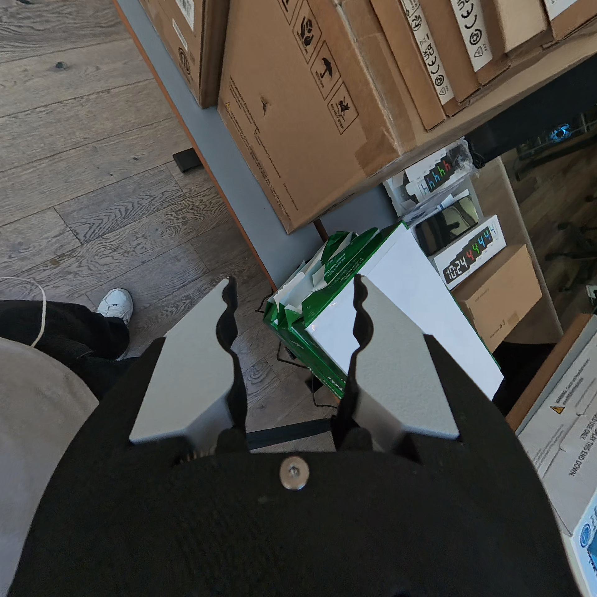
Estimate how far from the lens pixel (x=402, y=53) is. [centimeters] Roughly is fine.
Around 24 centimeters

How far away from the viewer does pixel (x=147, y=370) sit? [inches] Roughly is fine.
Around 3 inches

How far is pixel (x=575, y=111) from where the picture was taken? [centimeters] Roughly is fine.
Around 71 centimeters

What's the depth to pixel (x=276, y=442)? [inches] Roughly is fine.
Around 51 inches

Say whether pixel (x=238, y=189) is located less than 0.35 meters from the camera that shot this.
No

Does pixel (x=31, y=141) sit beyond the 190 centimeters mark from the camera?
No

